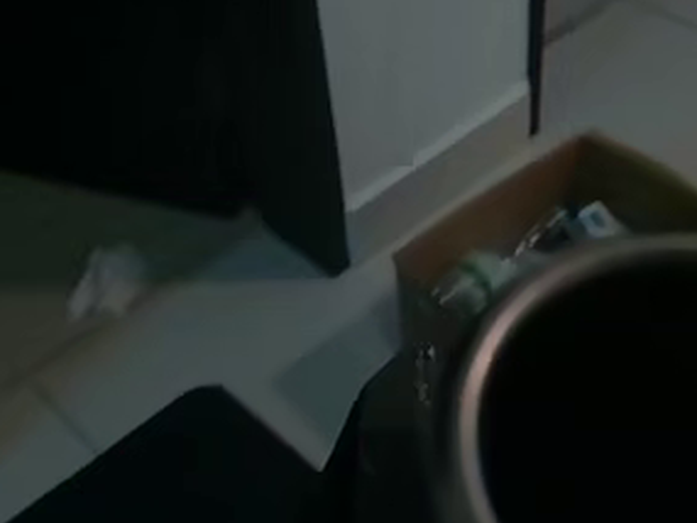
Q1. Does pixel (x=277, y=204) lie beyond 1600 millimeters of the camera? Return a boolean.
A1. false

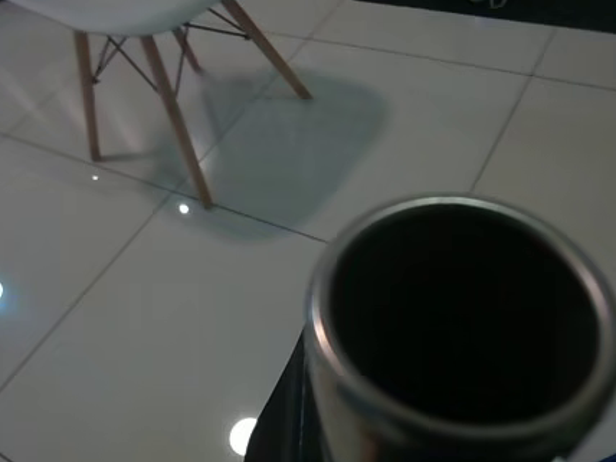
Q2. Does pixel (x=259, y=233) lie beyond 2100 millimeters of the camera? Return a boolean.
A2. false

